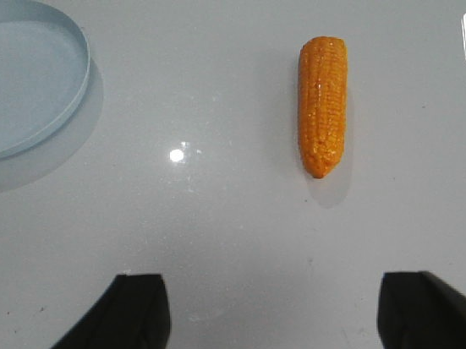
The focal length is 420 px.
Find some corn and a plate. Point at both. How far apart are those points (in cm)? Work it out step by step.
Corn: at (323, 57), depth ≈ 36.0 cm
Plate: at (41, 46), depth ≈ 41.2 cm
Offset across the image ≈ 27.0 cm
Depth offset = 41.2 - 36.0 = 5.2 cm
Distance = √(offset across the image² + depth offset²) = √(27.0² + 5.2²) = 27.5 cm
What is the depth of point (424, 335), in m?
0.088
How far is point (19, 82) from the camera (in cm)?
39.2
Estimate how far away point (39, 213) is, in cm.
33.5
